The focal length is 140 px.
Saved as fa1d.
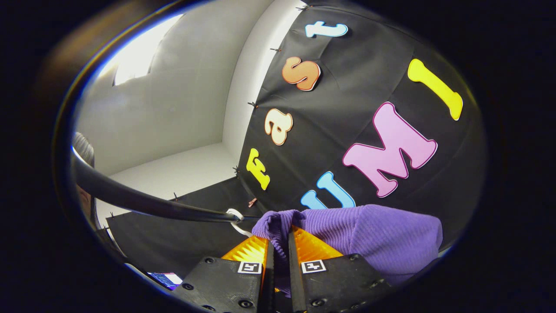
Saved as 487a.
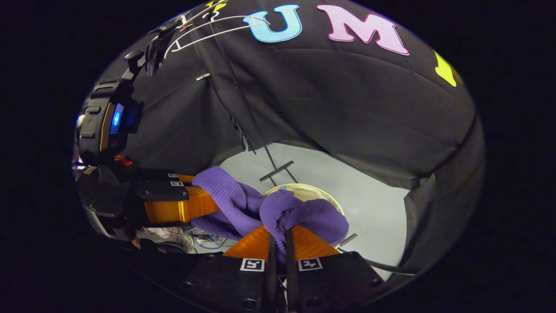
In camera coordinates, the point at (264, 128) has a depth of 0.834 meters.
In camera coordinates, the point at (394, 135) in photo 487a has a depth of 0.492 meters.
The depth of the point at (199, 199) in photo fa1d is 1.099 meters.
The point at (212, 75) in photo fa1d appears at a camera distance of 1.539 meters.
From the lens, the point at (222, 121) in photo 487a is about 0.856 meters away.
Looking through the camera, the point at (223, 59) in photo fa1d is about 1.426 meters away.
